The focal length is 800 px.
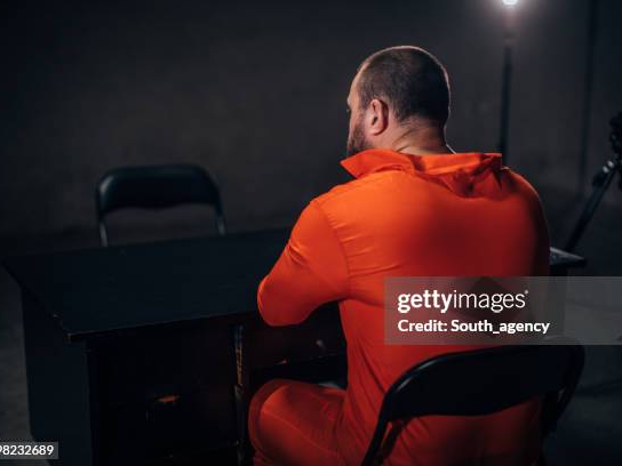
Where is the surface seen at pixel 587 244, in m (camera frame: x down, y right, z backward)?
(0.08, 1.76, -5.06)

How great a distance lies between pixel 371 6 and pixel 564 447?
13.3 ft

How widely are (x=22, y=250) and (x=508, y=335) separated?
411cm

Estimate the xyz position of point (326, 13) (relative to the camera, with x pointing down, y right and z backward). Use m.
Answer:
(-1.60, 0.11, -5.77)

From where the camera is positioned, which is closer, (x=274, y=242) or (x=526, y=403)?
(x=526, y=403)

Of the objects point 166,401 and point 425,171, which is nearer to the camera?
point 425,171

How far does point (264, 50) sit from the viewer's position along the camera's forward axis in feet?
18.6

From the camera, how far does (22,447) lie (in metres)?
2.63

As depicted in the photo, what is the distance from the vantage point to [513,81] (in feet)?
21.1

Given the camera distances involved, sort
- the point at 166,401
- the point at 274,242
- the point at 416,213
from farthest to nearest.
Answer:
the point at 274,242, the point at 166,401, the point at 416,213

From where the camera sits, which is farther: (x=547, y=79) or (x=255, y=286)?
(x=547, y=79)

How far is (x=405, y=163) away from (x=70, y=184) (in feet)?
14.0

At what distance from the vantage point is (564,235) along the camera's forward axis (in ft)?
16.9

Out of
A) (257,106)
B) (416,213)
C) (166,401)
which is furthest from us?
(257,106)

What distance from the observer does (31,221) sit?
533 cm

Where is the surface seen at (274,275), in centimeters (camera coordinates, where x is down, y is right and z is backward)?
(9, -7, -165)

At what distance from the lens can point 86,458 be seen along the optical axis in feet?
6.50

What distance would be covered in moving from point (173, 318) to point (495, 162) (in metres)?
0.80

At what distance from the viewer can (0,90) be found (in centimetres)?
505

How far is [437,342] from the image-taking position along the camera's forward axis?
1.47 m

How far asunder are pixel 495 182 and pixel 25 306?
154 centimetres

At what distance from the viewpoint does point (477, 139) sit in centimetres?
644

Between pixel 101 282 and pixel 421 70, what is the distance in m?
1.03
